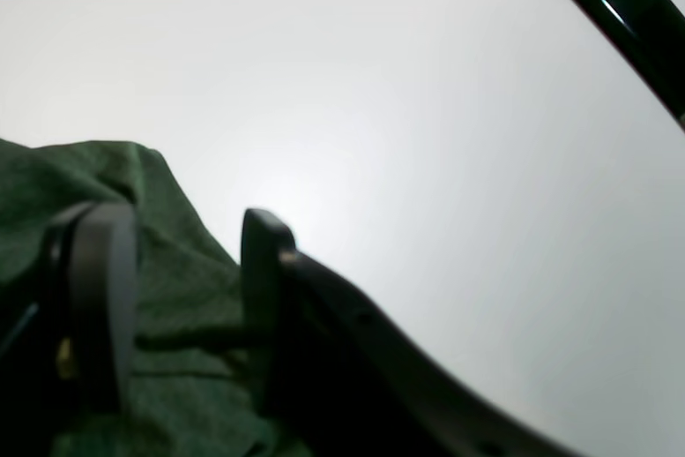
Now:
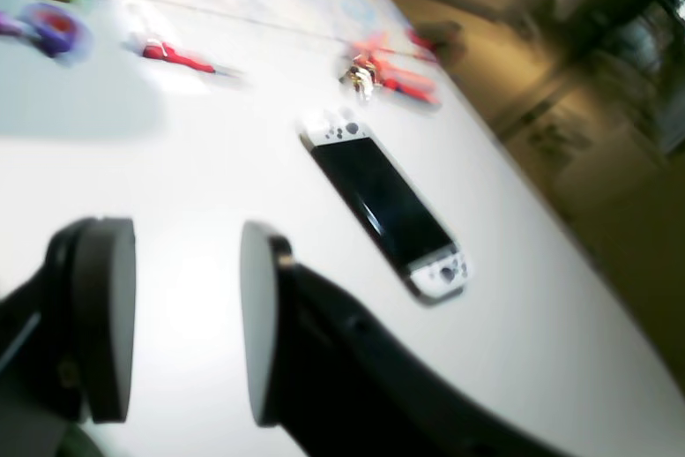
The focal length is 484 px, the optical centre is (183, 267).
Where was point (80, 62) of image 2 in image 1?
out of view
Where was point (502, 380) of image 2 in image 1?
out of view
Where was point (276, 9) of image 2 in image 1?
out of view
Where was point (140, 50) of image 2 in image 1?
out of view
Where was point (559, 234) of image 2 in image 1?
out of view
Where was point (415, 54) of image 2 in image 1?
out of view
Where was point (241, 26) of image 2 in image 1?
out of view
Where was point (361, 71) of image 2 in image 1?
out of view
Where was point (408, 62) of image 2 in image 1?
out of view
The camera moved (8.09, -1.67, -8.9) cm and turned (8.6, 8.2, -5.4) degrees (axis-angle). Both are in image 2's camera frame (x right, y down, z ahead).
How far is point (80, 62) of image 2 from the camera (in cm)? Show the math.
In image 1: out of view, so can't triangulate
Depth by eye ≈ 42.7 cm
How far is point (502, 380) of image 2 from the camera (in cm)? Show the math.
In image 1: out of view, so can't triangulate
Depth by eye ≈ 46.7 cm
